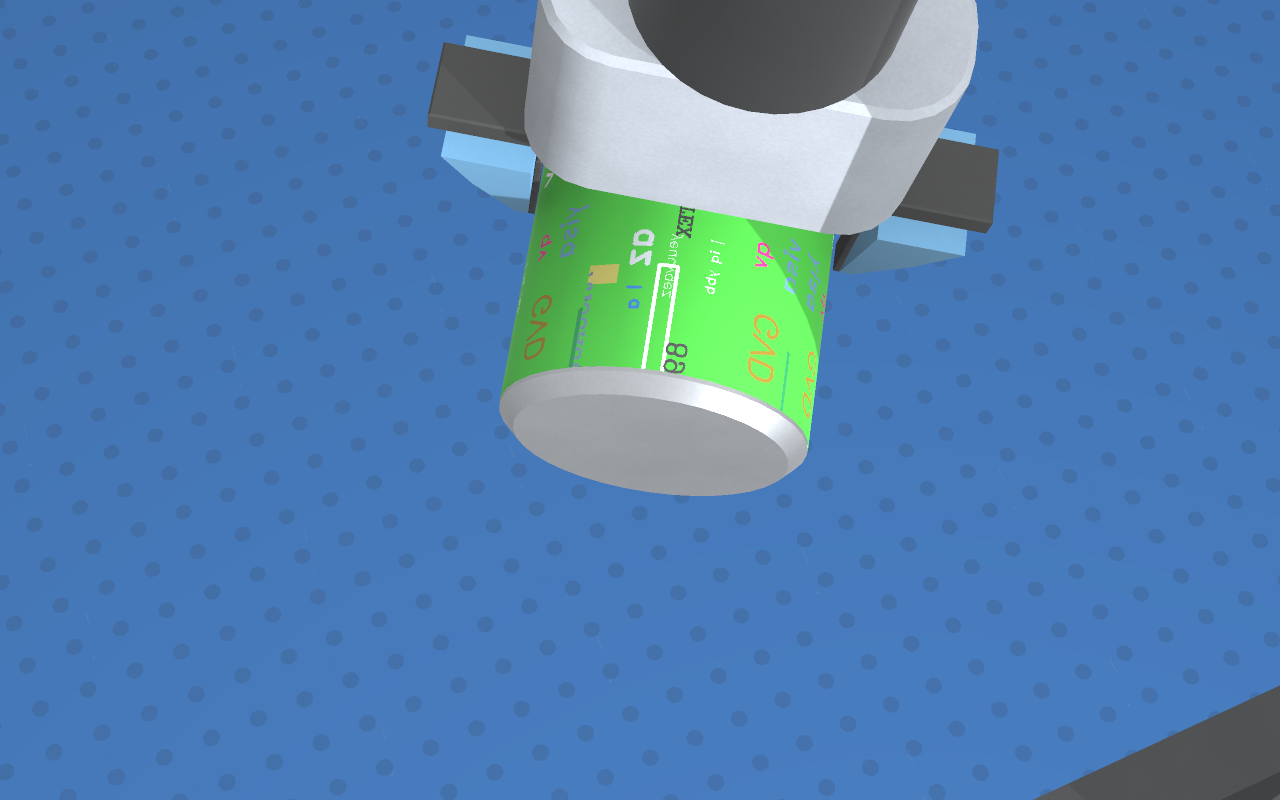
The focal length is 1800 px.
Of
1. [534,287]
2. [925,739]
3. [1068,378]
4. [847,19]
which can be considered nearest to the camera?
[847,19]

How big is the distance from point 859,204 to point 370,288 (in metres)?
1.237

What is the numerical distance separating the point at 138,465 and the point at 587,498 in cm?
37.5

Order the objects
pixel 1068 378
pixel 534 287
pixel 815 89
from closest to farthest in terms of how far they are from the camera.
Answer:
pixel 815 89 → pixel 534 287 → pixel 1068 378

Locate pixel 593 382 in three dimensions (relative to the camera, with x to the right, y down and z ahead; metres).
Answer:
(-0.010, -0.004, 0.399)

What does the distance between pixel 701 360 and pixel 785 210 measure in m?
0.039

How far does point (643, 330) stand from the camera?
0.398 metres

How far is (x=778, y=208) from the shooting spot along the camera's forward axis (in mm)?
380

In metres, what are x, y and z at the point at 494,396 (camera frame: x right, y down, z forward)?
(-0.124, -0.003, 1.532)

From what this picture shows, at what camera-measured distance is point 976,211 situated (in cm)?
39.5

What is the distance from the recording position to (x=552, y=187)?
16.98 inches

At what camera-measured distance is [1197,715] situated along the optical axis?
1.416 meters

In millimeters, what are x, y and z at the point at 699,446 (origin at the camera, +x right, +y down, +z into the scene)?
(14, 11, 421)

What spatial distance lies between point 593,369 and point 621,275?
23 mm

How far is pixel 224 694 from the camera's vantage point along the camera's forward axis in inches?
55.62

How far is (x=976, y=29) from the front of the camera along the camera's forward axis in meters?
0.350

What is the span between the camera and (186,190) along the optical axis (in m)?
1.620

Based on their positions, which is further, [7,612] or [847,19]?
[7,612]

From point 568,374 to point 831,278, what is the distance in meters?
1.206

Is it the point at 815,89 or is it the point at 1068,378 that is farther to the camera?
the point at 1068,378

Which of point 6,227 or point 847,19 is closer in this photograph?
point 847,19

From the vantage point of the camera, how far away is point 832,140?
1.150ft

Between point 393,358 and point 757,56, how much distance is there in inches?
49.37
